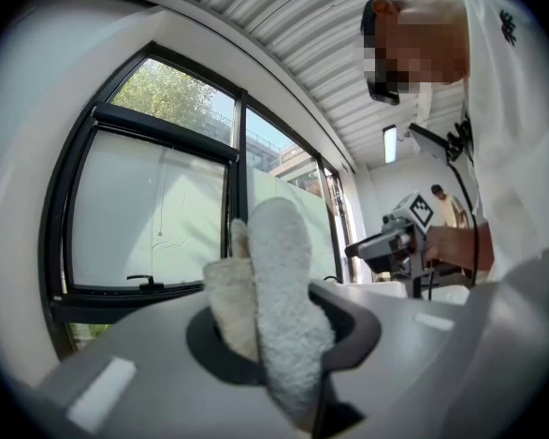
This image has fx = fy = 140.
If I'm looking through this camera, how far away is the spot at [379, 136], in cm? 196.0
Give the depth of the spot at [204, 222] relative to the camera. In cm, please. 76.7
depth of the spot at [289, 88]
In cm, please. 110.6
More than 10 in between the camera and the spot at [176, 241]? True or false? True
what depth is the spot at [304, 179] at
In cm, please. 182.5
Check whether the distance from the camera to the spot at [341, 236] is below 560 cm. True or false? True
